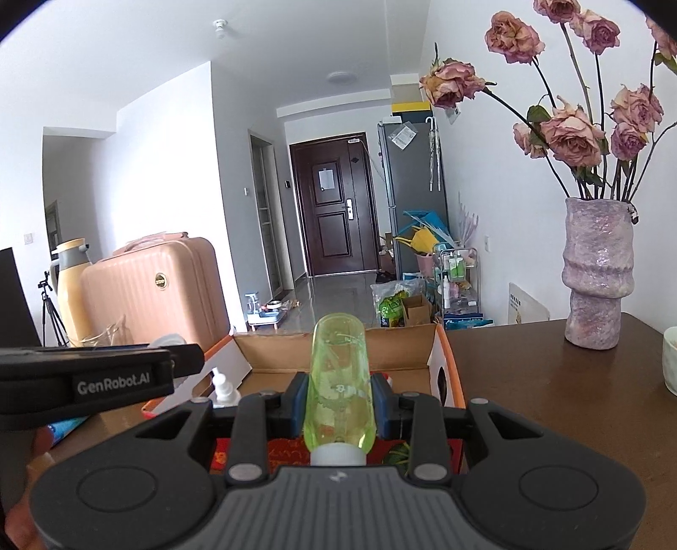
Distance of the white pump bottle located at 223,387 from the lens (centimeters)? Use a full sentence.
The camera sees the white pump bottle located at 223,387 at a depth of 30.5 cm.
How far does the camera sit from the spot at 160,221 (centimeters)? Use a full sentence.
Relative to the camera, the spot at 160,221 sits at a depth of 270.2 cm.
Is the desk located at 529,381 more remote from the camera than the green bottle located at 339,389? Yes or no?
yes
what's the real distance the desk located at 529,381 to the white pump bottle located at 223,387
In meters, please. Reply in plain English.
Straight-line distance, the desk located at 529,381 to the white pump bottle located at 223,387: 0.386 m.
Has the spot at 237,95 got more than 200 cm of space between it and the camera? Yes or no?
yes
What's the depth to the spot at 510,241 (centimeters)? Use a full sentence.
Relative to the camera, the spot at 510,241 sits at a depth of 130.0 cm.
